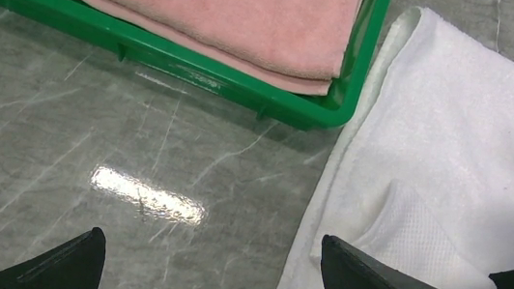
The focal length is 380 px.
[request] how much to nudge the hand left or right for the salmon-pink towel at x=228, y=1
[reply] 0.4 cm right
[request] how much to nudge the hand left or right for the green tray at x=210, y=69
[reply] 0.8 cm left
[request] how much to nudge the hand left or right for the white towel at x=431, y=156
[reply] 19.4 cm right
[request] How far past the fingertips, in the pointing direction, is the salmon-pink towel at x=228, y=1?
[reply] 24.9 cm
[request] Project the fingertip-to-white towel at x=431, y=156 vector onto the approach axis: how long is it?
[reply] 17.2 cm
